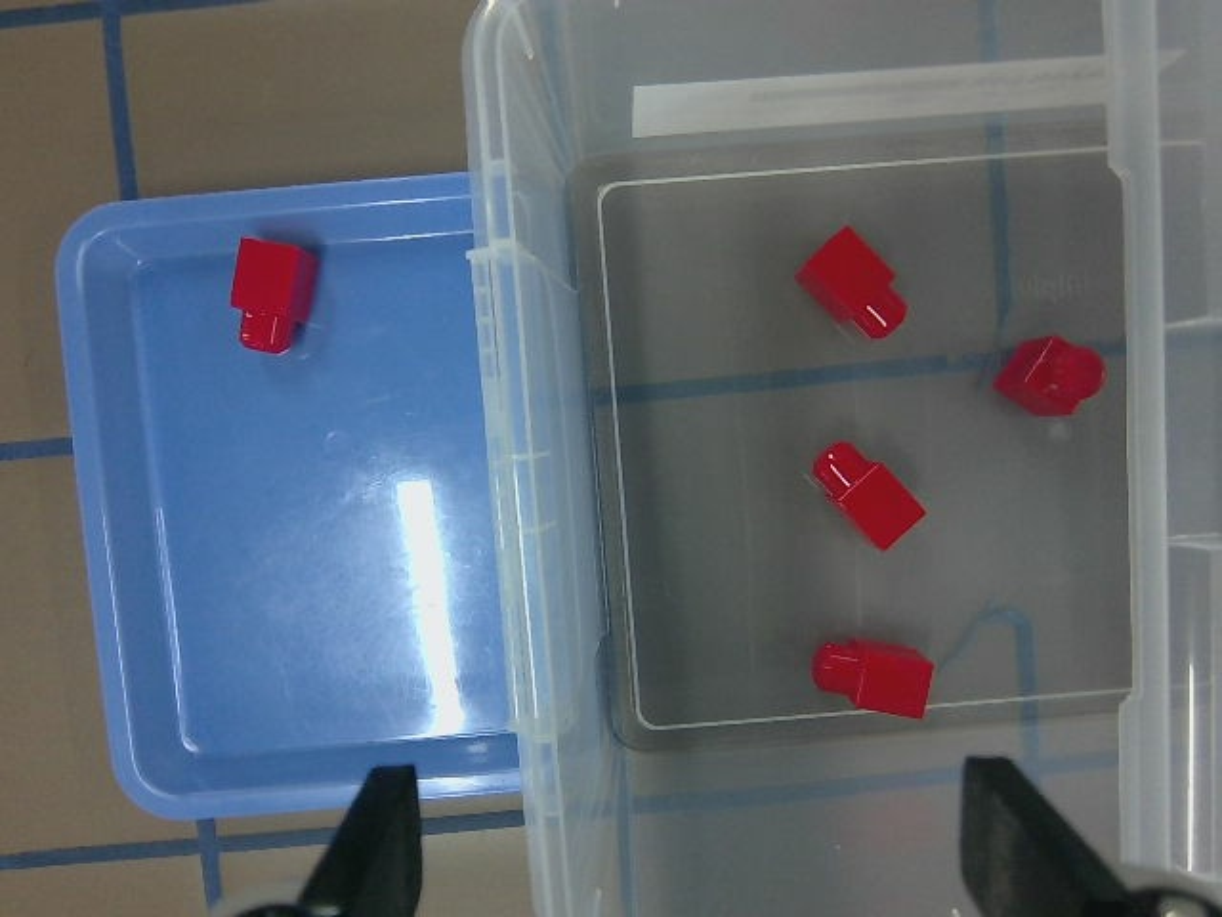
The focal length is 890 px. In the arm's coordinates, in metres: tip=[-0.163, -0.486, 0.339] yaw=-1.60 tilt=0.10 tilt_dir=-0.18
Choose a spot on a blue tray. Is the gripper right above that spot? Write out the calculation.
Blue tray: pixel (291, 549)
Where the gripper would land: (635, 555)
Error right in the image ≈ -0.195 m
Error up in the image ≈ 0.007 m
Image right, in the arm's axes = (cos(yaw), sin(yaw)) = (cos(-1.60), sin(-1.60)) = (-0.029, -1.000)
Image up, in the arm's axes = (-sin(yaw), cos(yaw)) = (1.000, -0.029)
Move = error right × image right + error up × image up = -0.195 × (-0.029, -1.000) + 0.007 × (1.000, -0.029) = (0.013, 0.195) m
Goal = tip + move = (-0.163, -0.486) + (0.013, 0.195) = (-0.150, -0.291) m
Length of the move = √(0.013² + 0.195²) = 0.195 m
Lined up (within 0.02 m)? 0.195 ≥ 0.02, so no
